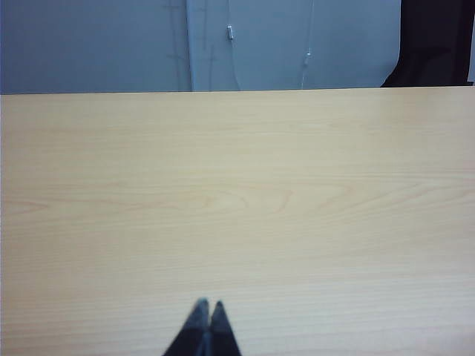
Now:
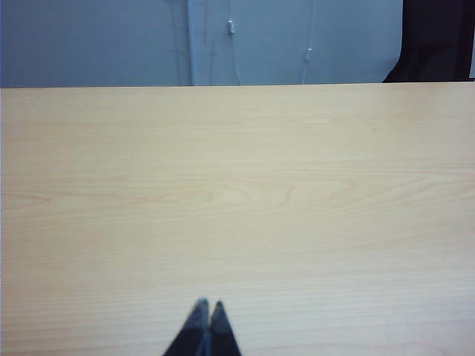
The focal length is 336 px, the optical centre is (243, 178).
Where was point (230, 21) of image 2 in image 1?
[229, 27]
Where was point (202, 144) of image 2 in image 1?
[201, 150]
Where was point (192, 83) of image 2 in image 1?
[192, 89]
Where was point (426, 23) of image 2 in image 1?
[424, 28]
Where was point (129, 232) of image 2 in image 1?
[128, 238]
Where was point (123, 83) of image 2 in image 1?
[123, 88]
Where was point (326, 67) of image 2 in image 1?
[325, 71]
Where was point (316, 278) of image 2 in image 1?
[314, 284]
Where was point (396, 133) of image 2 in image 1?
[394, 138]
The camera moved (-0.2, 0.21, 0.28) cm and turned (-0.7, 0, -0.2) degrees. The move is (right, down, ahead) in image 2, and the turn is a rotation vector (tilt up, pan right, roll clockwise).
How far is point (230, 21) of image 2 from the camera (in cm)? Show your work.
Match in image 1: (229, 27)
Lens distortion: small
With the camera's turn undone = (229, 27) rotated by (0.7, 0, 0.2) degrees = (229, 22)
Shift in x = 229 − 230 = -1 px, too small to triangulate
Estimated depth ≈ 184.6 cm
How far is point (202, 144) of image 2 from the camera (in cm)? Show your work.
Match in image 1: (201, 150)
Lens distortion: small
With the camera's turn undone = (201, 150) rotated by (0.7, 0, 0.2) degrees = (201, 146)
Shift in y = 146 − 144 = 2 px, too small to triangulate
Estimated depth ≈ 48.8 cm
